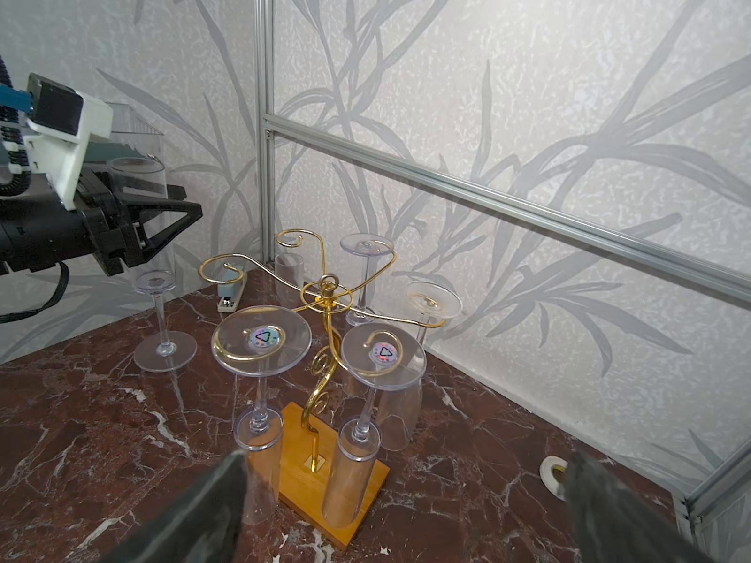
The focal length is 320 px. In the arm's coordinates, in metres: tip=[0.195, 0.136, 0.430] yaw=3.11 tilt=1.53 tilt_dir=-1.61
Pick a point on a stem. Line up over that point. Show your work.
Stem: pixel (261, 417)
Spot straight below the gripper: below the picture
Offset right in the picture ≈ -0.099 m
Offset up in the picture ≈ 0.144 m
Picture right, in the arm's axes = (cos(yaw), sin(yaw)) = (cos(3.11), sin(3.11)) = (-1.000, 0.032)
Picture up, in the arm's axes = (-sin(yaw), cos(yaw)) = (-0.032, -1.000)
Move = offset right * picture right + offset up * picture up = -0.099 * (-1.000, 0.032) + 0.144 * (-0.032, -1.000) = (0.094, -0.147) m
New position = tip + move = (0.195, 0.136) + (0.094, -0.147) = (0.289, -0.011) m
Length of the move = sqrt(0.094^2 + (-0.147)^2) = 0.174 m
Lined up before moving (within 0.02 m)? 0.174 >= 0.02, so no
